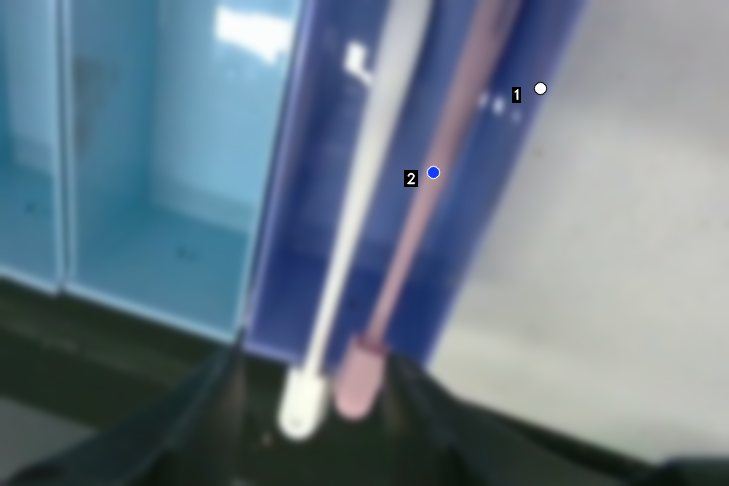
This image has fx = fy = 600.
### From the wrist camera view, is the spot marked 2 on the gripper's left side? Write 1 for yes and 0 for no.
0

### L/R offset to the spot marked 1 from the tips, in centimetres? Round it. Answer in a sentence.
Compared with the fingertips, the spot marked 1 sits off to the side by 7 cm right.

